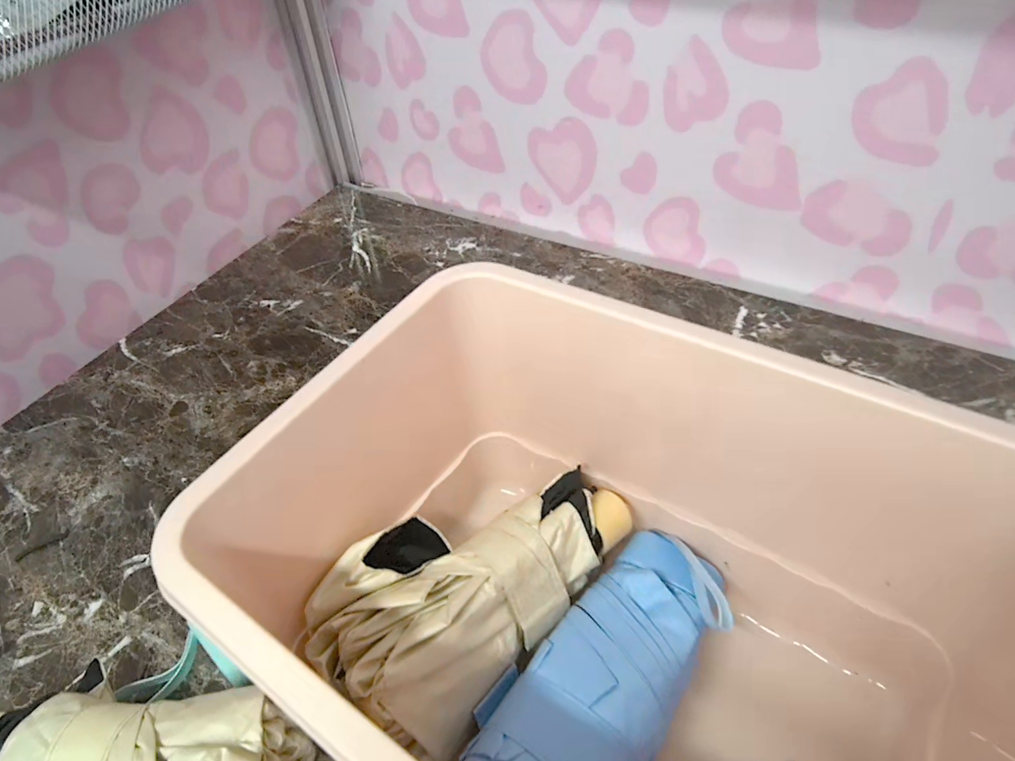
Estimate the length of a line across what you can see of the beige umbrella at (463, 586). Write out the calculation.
True size ~ 9.0 cm
Edge pixels: (389, 530), (539, 644)
Apparent size = sqrt((539 - 389)**2 + (644 - 530)**2) = 188 px
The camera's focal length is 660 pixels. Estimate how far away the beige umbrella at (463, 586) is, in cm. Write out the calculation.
Distance = focal length * true size / apparent size = 660 * 9.0 / 188 = 31.6 cm
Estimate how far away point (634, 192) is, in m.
0.59
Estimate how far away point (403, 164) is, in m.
0.73
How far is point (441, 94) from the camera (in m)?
0.66
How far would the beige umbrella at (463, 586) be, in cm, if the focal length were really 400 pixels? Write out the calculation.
Distance = focal length * true size / apparent size = 400 * 9.0 / 188 = 19.1 cm
